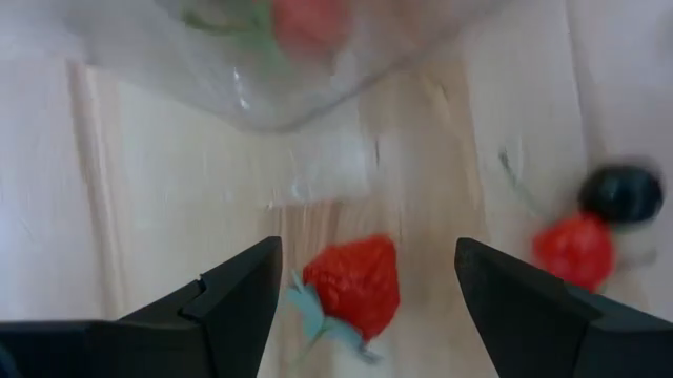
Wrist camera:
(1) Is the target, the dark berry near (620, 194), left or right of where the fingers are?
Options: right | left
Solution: right
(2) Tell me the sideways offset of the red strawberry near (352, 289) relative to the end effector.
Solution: Left by 0.6 centimeters
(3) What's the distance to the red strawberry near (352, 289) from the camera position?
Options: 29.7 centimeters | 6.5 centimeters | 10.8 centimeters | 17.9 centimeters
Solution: 10.8 centimeters
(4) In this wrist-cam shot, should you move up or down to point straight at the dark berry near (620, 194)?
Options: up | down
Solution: up
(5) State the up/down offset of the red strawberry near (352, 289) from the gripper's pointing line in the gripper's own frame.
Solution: Down by 1.0 centimeters
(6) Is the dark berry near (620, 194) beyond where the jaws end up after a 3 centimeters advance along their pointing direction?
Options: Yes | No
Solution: No
